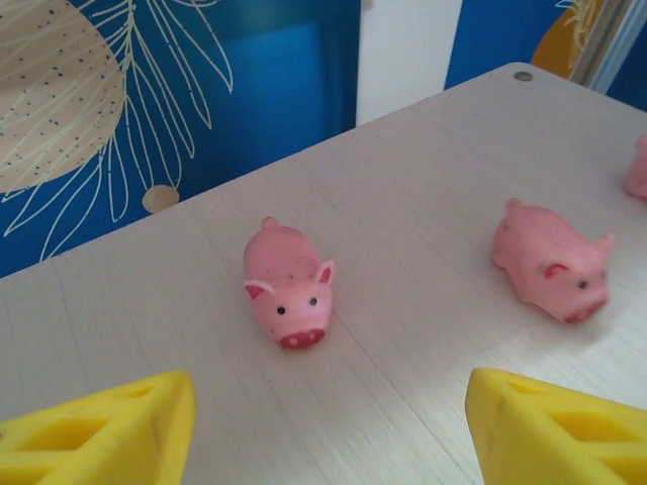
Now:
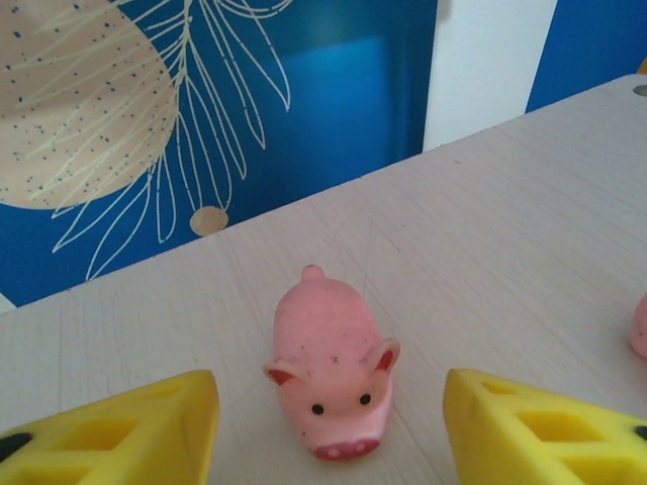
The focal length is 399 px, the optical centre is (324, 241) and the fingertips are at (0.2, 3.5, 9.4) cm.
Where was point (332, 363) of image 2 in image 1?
[289, 279]
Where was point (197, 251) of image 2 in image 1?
[168, 216]
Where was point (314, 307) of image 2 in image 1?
[273, 245]
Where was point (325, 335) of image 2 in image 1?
[282, 262]
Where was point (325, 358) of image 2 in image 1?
[283, 276]
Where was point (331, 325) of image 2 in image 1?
[286, 256]
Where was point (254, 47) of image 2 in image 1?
[196, 34]
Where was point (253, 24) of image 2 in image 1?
[194, 12]
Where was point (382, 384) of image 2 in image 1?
[325, 292]
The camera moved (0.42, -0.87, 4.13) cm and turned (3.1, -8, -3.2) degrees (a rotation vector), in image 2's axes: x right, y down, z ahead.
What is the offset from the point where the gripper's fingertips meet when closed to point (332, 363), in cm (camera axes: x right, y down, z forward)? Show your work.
In image 1: (289, 279)
Lens distortion: small
Without the rotation = (289, 279) rotated by (-3.1, 8, 3.2) degrees = (342, 300)
Parallax in y = 300 - 363 = -63 px
Pixels from centre = 300 - 241 = 59 px
Depth = (focal length × move down - pixels from centre × move ahead) / parallax = (399 × (-0.87) - 59 × 4.13) / (-63) = (-347.13 - 243.67) / (-63) = -590.8 / (-63) = 9.4 cm
Right of the camera = (x - centre x) × depth / focal length = (332 - 324) × 9.4 / 399 = 0.2 cm
Down from the camera = (y - centre y) × depth / focal length = (363 - 241) × 9.4 / 399 = 2.9 cm
From the fingertips = (right, down, depth) - fingertips = (0.2, 2.9, 9.4) - (0.2, 3.5, 9.4) = (0.0, -0.6, 0.0) cm
If I closed now, would that point be between the fingertips? yes
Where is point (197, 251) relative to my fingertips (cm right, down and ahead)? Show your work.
In image 1: (168, 216)
Lens distortion: small
Without the rotation = (168, 216) rotated by (-3.1, 8, 3.2) degrees = (231, 231)
Parallax in x = 231 - 197 = 34 px
Pixels from centre = 231 - 324 = -93 px
Depth = (focal length × move right - pixels from centre × move ahead) / parallax = (399 × 0.42 - (-93) × 4.13) / 34 = (167.58 - (-384.09)) / 34 = 551.67 / 34 = 16.2 cm
Right of the camera = (x - centre x) × depth / focal length = (197 - 324) × 16.2 / 399 = -5.2 cm
Down from the camera = (y - centre y) × depth / focal length = (251 - 241) × 16.2 / 399 = 0.4 cm
From the fingertips = (right, down, depth) - fingertips = (-5.2, 0.4, 16.2) - (0.2, 3.5, 9.4) = (-5.4, -3.1, 6.8) cm
If I closed now, would that point be between the fingertips? no
